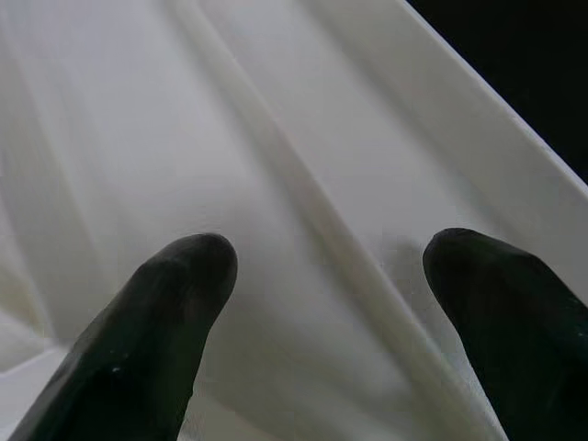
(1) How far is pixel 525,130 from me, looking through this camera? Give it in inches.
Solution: 4.3
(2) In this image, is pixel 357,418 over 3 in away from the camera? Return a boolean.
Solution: True
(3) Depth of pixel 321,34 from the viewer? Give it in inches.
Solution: 5.6
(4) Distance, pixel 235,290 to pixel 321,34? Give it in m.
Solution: 0.100
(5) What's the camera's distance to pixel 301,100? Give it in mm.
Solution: 131
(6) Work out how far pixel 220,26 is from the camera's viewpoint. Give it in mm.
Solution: 141
